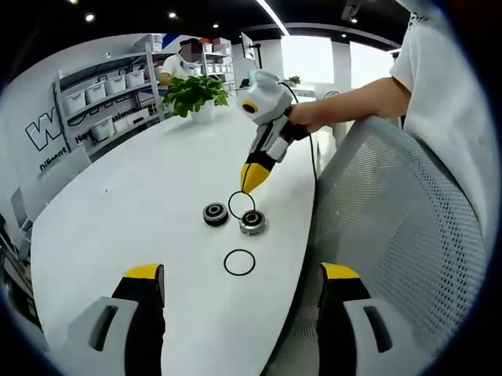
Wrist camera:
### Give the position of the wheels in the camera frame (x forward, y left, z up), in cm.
(27.1, 5.3, -3.8)

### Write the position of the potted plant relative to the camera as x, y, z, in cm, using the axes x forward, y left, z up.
(71.3, 27.6, 50.4)

